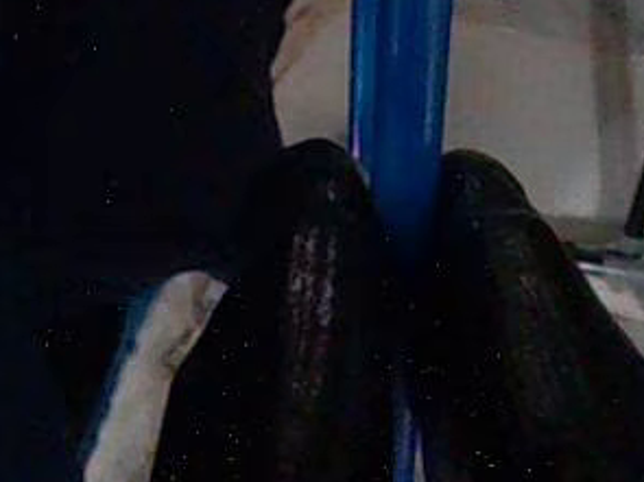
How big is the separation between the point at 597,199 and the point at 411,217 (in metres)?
0.793

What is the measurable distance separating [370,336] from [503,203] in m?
0.022

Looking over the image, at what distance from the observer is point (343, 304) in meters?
0.069

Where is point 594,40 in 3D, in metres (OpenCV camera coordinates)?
(0.283, -0.208, 0.910)

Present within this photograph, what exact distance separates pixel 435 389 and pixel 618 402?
1.9 cm

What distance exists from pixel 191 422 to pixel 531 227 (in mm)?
34

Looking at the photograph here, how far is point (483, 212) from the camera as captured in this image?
0.262 ft

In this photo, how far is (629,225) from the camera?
0.762 meters

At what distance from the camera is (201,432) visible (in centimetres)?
6.3

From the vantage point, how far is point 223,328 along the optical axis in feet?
0.227

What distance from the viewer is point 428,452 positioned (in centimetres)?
8.0

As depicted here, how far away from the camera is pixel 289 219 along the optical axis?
7.5 cm

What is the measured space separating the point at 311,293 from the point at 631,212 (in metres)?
0.736

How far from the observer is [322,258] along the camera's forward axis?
0.071m

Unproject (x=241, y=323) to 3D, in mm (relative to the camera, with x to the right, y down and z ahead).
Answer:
(-6, 6, 68)

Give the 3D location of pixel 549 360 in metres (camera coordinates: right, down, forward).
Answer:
(0.016, 0.009, 0.066)

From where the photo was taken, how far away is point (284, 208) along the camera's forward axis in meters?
0.077
